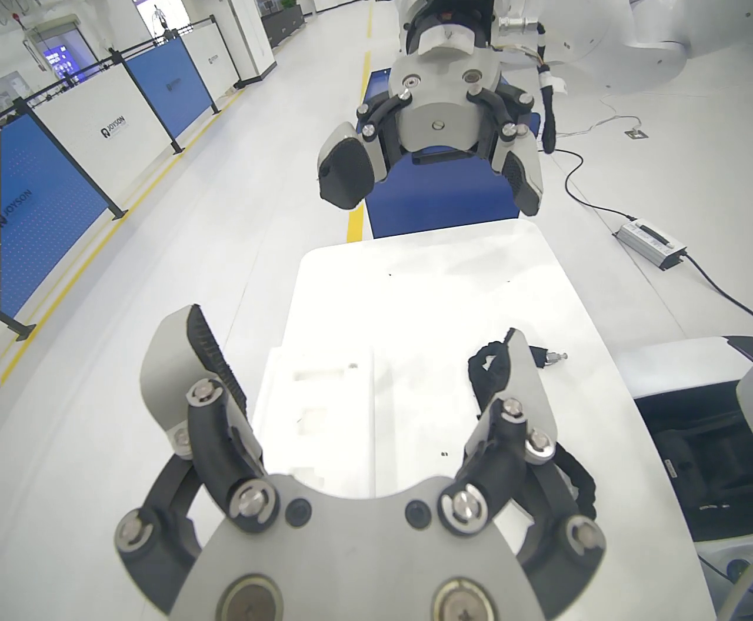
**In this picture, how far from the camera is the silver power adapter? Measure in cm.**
116.8 centimeters

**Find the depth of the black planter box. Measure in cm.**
517.9 centimeters

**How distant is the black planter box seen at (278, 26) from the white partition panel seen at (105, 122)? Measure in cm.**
472.6 centimeters

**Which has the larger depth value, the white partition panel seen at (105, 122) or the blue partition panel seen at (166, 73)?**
the blue partition panel

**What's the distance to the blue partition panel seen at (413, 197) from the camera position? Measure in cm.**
72.0 centimeters

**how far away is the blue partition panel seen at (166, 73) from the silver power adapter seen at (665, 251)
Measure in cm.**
512.9 centimeters

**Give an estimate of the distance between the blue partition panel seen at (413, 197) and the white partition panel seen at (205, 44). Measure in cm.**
553.7 centimeters

